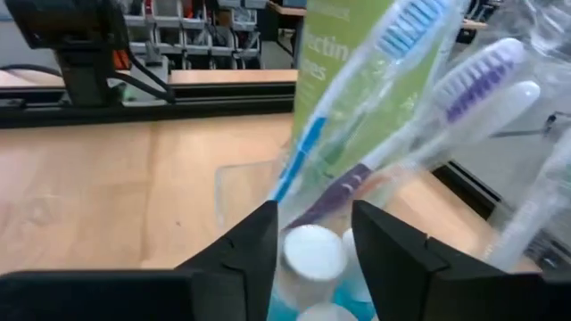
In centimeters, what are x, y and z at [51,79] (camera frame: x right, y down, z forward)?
(-31.8, -11.1, 38.5)

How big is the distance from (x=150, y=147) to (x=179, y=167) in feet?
0.161

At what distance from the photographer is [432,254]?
6.5cm

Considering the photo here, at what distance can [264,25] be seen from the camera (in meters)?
1.917

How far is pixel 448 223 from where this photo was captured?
0.862 feet

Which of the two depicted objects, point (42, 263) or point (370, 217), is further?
point (42, 263)

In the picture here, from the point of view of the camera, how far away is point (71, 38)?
28.6 cm

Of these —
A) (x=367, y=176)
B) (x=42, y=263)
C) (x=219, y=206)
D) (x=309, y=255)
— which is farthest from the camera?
(x=219, y=206)

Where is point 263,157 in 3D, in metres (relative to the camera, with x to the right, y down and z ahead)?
(-0.025, -0.005, 0.316)

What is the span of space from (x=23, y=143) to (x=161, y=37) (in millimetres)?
1790

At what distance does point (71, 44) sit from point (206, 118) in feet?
0.507

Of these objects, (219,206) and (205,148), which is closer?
(219,206)

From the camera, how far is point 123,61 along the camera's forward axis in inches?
13.38

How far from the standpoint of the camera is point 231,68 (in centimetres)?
196.0

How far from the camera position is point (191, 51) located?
1847mm

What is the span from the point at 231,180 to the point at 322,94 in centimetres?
12.6

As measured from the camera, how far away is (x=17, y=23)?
0.854 feet
